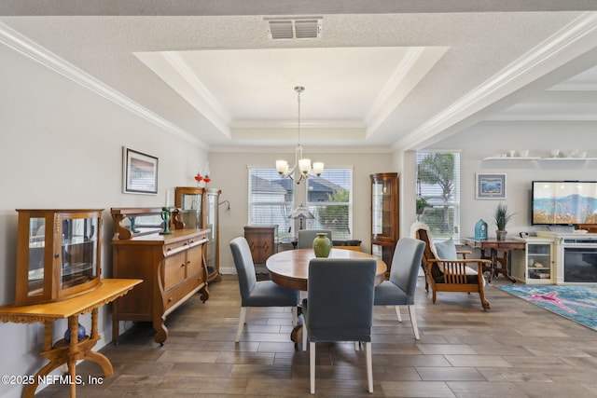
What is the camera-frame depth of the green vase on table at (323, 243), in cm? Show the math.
Opposite edges: (322, 232), (322, 258)
True size parallel to the image plane: about 25.0 cm
Apparent size = 258 - 232 = 26 px
Focal length: about 290 px
Distance = focal length * true size / apparent size = 290 * 25.0 / 26 = 278.8 cm
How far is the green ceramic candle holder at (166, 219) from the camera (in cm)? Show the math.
Opposite edges: (166, 206), (166, 234)
True size parallel to the image plane: about 31.0 cm
Apparent size = 234 - 206 = 28 px
Distance = focal length * true size / apparent size = 290 * 31.0 / 28 = 321.1 cm
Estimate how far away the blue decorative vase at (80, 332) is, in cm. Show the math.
Opposite edges: (64, 334), (86, 334)
True size parallel to the image plane: about 16.1 cm
Apparent size = 86 - 64 = 22 px
Distance = focal length * true size / apparent size = 290 * 16.1 / 22 = 212.2 cm
